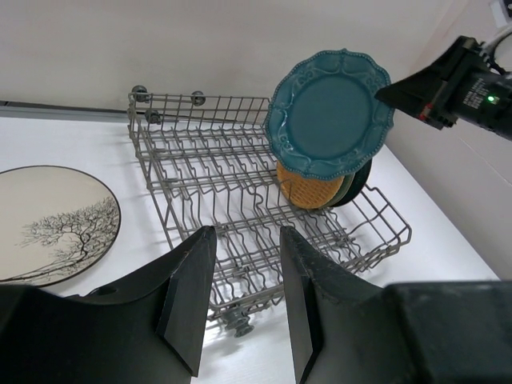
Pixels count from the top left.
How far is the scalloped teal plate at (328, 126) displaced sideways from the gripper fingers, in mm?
Just about 115 mm right.
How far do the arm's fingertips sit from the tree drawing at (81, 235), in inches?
Around 15.6 in, I'd say.
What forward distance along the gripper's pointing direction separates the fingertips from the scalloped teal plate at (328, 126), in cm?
The scalloped teal plate at (328, 126) is 30.6 cm ahead.
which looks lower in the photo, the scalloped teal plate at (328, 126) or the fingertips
In the photo, the fingertips appear lower than the scalloped teal plate at (328, 126).
